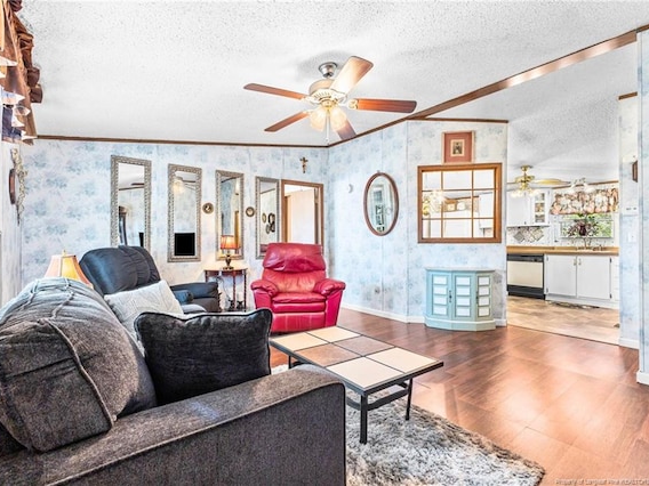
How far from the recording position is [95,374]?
0.76 meters

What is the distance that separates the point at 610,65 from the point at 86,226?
5769mm

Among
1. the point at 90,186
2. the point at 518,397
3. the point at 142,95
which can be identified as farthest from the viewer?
the point at 90,186

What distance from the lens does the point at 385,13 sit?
218 cm

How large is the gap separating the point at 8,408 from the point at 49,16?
2486 millimetres

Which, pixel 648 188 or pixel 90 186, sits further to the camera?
pixel 90 186

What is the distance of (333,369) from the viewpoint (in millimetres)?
1834

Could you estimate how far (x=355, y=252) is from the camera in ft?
17.0

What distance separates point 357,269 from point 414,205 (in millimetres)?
1322

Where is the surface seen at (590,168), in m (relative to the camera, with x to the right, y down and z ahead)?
(4.81, -1.36, 6.44)

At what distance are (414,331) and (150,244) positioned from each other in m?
3.57

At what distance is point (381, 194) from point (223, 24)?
119 inches

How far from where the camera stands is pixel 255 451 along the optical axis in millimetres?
895

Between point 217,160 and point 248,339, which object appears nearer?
point 248,339

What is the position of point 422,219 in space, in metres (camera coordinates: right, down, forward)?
(1.25, -0.30, 4.47)

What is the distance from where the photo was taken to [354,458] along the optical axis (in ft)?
5.46

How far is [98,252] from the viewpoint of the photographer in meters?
2.77

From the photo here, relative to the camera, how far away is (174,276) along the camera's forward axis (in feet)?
15.3

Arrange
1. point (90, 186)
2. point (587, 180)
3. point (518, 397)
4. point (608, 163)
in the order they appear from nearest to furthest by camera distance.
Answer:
point (518, 397)
point (90, 186)
point (608, 163)
point (587, 180)

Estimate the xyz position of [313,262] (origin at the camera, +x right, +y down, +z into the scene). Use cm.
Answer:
(-14, 25, 429)

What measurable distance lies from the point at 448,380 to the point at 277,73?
112 inches

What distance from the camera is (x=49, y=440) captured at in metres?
0.69

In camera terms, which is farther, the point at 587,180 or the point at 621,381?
the point at 587,180
